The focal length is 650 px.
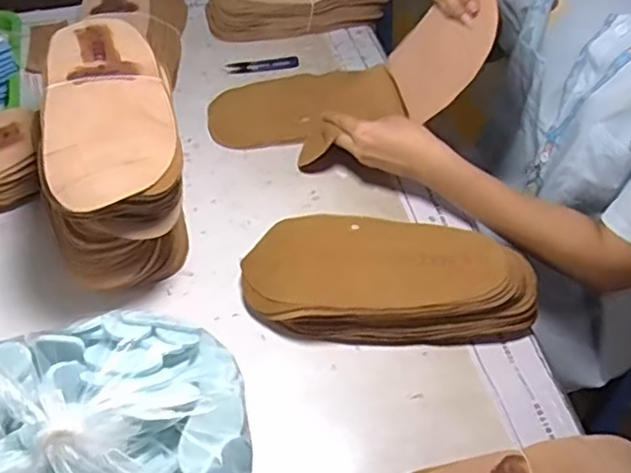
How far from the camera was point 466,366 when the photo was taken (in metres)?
0.646

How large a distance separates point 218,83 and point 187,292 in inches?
14.25

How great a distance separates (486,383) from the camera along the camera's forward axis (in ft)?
2.081

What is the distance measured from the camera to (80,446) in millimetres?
368

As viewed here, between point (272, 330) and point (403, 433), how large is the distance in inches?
6.39

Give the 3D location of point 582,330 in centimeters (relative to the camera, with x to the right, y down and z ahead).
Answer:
(34.8, 12.3, 87.0)

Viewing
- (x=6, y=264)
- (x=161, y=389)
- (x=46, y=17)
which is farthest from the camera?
(x=46, y=17)

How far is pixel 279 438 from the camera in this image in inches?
23.53

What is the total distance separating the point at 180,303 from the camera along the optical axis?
685 millimetres

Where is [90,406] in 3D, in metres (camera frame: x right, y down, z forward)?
(-0.135, 0.102, 0.391)

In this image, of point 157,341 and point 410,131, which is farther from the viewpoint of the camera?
point 410,131

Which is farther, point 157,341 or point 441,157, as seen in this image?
point 441,157

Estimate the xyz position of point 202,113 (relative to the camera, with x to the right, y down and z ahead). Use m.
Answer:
(-0.153, -0.167, 0.882)

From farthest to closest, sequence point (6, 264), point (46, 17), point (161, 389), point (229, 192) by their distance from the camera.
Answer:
point (46, 17) → point (229, 192) → point (6, 264) → point (161, 389)

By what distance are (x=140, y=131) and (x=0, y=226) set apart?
256mm

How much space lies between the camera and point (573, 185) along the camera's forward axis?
745 mm

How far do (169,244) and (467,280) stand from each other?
0.312m

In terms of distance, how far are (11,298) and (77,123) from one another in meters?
0.207

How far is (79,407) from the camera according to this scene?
38.8 centimetres

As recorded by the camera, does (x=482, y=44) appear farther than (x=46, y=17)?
No

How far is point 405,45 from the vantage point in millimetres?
801

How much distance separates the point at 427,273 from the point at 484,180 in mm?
135

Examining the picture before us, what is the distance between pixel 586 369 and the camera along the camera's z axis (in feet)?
2.911
